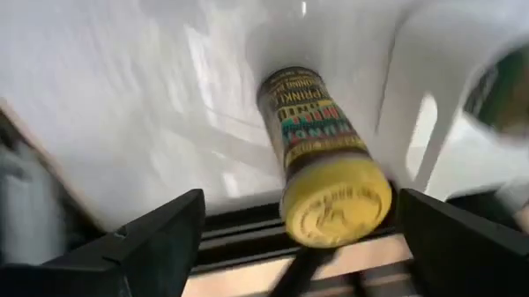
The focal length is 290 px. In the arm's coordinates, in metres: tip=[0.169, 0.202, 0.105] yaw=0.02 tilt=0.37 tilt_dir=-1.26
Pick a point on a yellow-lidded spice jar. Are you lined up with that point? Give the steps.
Yellow-lidded spice jar: pixel (322, 166)
Going straight down, the gripper lands at: (299, 166)
Offset right in the image ≈ 0.008 m
Offset up in the image ≈ 0.004 m
Image right, in the arm's axes = (cos(yaw), sin(yaw)) = (cos(0.02), sin(0.02)) = (1.000, 0.020)
Image up, in the arm's axes = (-sin(yaw), cos(yaw)) = (-0.020, 1.000)
Move = offset right · image right + offset up · image up = 0.008 · (1.000, 0.020) + 0.004 · (-0.020, 1.000) = (0.008, 0.004) m
Target = tip + move = (0.169, 0.202) + (0.008, 0.004) = (0.177, 0.206) m
Length of the move = √(0.008² + 0.004²) = 0.009 m
Lined up (within 0.02 m)? 0.009 < 0.02, so yes
